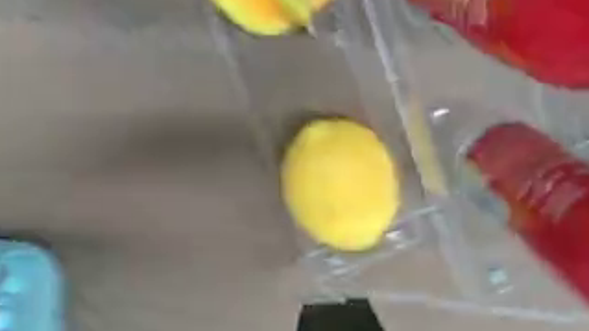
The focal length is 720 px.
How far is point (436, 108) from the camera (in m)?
0.455
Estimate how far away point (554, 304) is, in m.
0.506
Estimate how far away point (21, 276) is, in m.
0.405
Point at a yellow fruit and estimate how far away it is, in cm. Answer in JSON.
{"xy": [340, 180], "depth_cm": 39.8}
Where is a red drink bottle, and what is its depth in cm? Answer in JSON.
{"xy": [573, 13], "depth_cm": 23.0}
